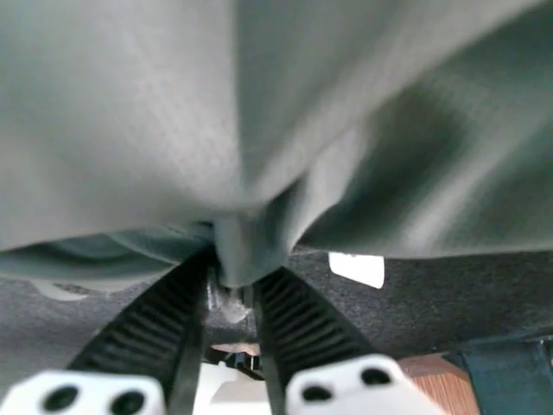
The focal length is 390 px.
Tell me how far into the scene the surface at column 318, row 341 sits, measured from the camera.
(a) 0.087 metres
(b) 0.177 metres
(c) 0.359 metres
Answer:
a
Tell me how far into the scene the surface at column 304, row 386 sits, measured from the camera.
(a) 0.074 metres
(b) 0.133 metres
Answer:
a
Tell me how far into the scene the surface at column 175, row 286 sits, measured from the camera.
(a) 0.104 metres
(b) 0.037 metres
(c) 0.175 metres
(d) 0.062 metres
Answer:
a
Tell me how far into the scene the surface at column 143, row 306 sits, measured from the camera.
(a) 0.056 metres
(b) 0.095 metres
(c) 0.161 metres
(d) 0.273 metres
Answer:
b
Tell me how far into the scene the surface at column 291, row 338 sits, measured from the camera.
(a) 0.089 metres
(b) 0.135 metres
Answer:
a
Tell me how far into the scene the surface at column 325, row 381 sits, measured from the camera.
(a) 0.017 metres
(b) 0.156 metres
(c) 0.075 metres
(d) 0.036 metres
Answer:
c
